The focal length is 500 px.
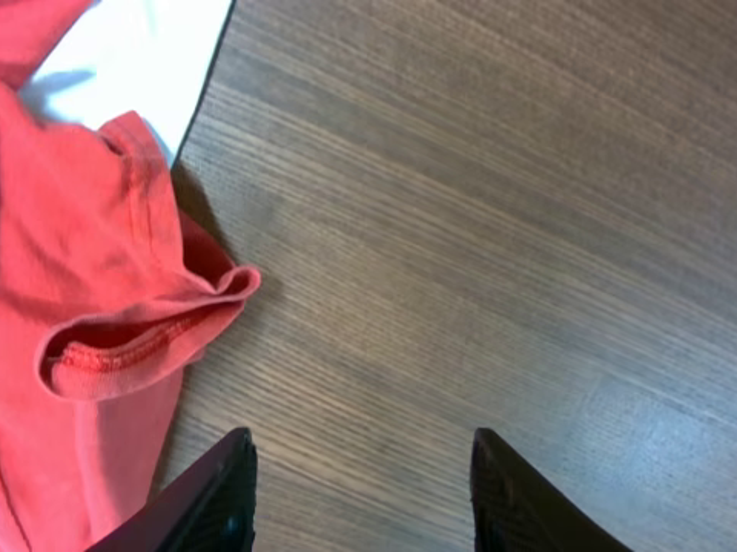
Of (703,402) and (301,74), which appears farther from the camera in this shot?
(703,402)

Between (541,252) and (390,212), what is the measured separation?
69 millimetres

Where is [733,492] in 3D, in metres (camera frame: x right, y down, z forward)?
(0.179, 0.106, 0.241)

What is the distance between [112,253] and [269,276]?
5.8 centimetres

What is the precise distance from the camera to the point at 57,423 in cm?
18.5

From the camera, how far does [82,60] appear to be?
0.589 feet

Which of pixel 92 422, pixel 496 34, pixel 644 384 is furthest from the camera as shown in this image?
pixel 644 384

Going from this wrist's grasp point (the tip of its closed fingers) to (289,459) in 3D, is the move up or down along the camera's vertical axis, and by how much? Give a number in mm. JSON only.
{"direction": "down", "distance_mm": 43}

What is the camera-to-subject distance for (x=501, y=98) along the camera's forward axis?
8.34 inches

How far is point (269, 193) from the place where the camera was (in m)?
0.201

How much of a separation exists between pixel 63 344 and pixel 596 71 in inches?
9.02

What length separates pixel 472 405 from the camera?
0.219m

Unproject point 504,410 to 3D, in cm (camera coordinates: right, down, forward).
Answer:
(6.0, 6.0, 22.1)

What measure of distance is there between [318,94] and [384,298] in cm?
8.8

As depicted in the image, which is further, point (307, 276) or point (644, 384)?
point (644, 384)

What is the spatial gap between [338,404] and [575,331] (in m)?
0.110

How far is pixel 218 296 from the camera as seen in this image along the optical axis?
169 millimetres

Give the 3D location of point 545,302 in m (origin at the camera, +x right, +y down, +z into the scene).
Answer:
(0.079, 0.012, 0.221)

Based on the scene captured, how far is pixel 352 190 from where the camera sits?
20.6 cm

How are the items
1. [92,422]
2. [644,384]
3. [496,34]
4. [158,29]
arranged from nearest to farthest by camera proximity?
[92,422] → [158,29] → [496,34] → [644,384]

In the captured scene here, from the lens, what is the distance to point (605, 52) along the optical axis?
21.7cm

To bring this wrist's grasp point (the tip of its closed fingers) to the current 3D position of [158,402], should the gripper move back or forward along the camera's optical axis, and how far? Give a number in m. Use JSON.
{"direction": "forward", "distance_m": 0.086}

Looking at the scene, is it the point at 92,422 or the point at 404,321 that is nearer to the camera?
the point at 92,422

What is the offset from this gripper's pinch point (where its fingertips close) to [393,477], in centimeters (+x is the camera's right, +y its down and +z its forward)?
(1.2, 5.4, 12.0)

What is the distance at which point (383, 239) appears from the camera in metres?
0.209

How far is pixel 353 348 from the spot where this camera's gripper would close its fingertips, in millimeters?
115

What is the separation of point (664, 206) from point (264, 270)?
0.593ft
